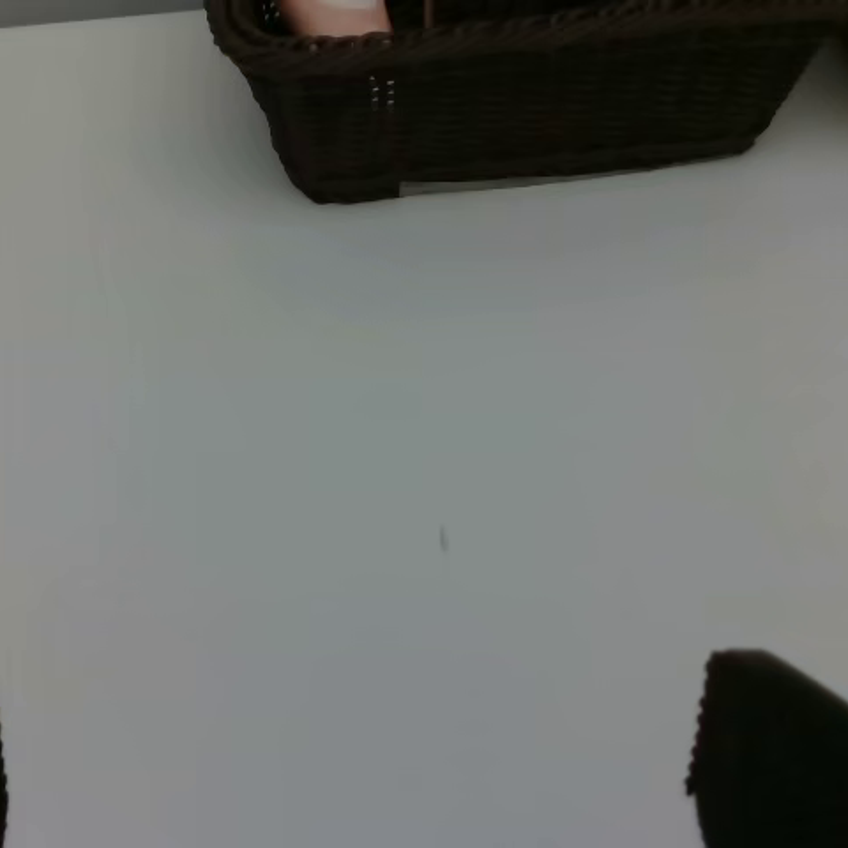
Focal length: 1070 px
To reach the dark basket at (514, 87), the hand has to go right.
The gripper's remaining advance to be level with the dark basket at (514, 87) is 365 millimeters.
